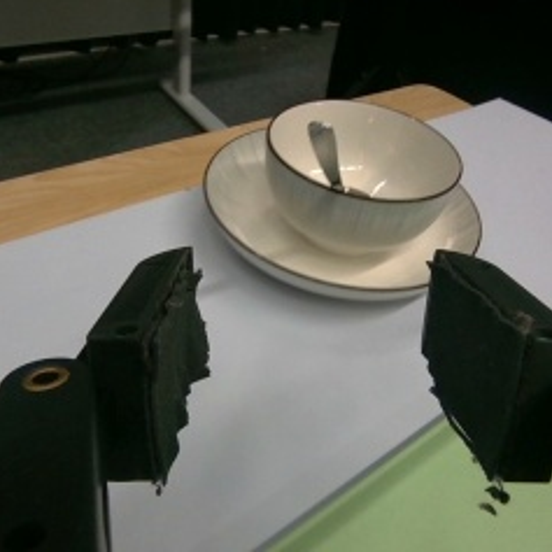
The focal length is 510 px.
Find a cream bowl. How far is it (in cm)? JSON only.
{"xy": [401, 166], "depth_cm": 32.9}
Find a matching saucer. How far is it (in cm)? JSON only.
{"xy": [387, 276], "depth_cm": 30.6}
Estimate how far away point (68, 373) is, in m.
0.071
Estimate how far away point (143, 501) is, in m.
0.205
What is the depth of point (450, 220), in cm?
33.2
